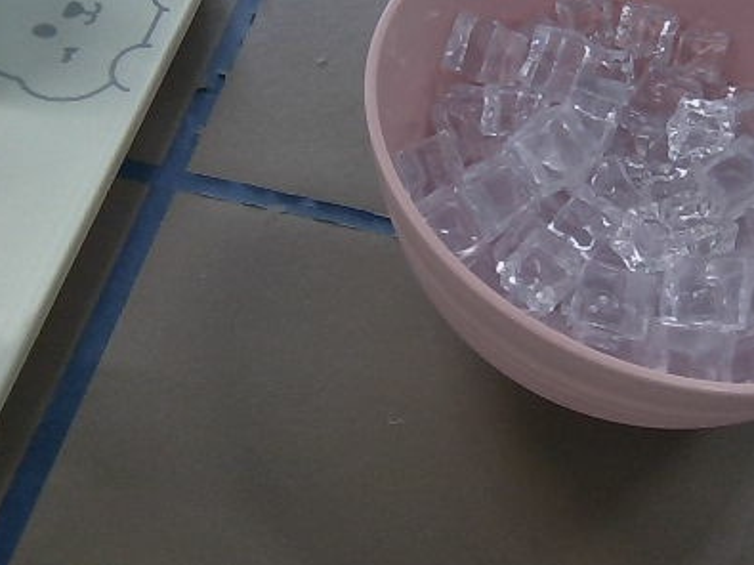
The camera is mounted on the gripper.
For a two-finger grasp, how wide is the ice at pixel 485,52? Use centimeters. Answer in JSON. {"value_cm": 2.8}
